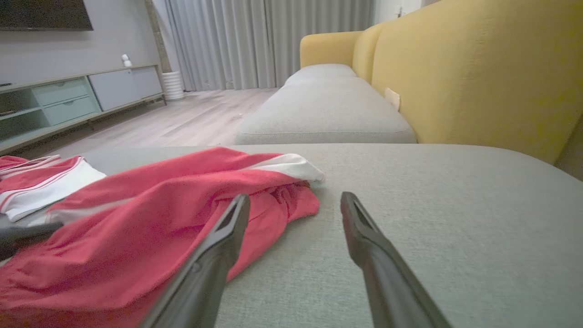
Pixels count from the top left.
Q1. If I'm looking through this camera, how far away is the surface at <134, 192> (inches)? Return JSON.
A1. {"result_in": 8.5}

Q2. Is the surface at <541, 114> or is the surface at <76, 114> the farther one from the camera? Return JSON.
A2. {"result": "surface at <76, 114>"}

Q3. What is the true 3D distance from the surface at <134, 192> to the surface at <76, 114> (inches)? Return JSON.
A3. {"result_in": 95.2}

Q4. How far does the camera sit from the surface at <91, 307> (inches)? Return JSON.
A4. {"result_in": 5.9}

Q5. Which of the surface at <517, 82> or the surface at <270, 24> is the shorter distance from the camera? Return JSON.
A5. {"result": "surface at <517, 82>"}

